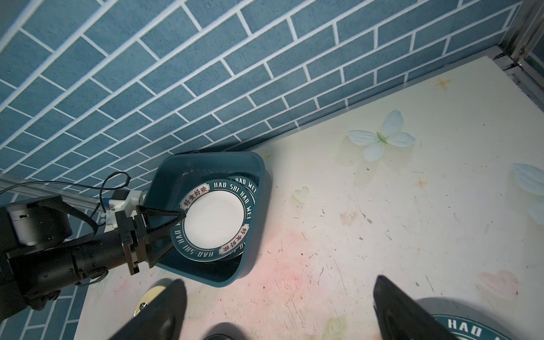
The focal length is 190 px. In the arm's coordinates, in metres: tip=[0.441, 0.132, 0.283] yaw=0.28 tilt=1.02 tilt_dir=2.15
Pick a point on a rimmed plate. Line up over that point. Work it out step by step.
Rimmed plate: pixel (206, 236)
Going straight down, the gripper lands at: (347, 285)
Offset right in the picture ≈ -0.264 m
Offset up in the picture ≈ 0.082 m
Picture right, in the arm's axes = (cos(yaw), sin(yaw)) = (cos(0.28), sin(0.28)) = (0.961, 0.276)
Picture up, in the arm's axes = (-sin(yaw), cos(yaw)) = (-0.276, 0.961)
Move = offset right × picture right + offset up × picture up = -0.264 × (0.961, 0.276) + 0.082 × (-0.276, 0.961) = (-0.276, 0.006) m
New position = tip + move = (0.441, 0.132) + (-0.276, 0.006) = (0.165, 0.138) m
Length of the move = √((-0.276)² + 0.006²) = 0.276 m
Lined up already (within 0.02 m)? 0.276 ≥ 0.02, so no
